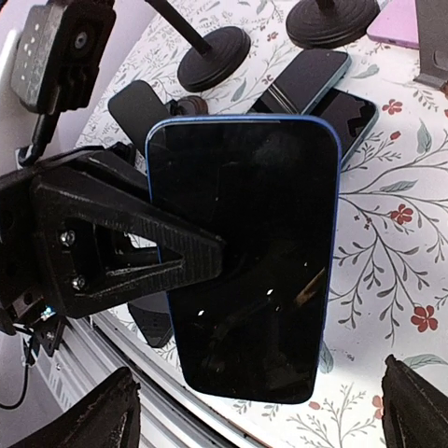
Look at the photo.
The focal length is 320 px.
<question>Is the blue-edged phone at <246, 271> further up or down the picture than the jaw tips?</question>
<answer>Up.</answer>
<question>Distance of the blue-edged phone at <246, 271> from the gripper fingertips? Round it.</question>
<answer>5 cm.</answer>
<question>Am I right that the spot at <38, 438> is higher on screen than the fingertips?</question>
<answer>No.</answer>
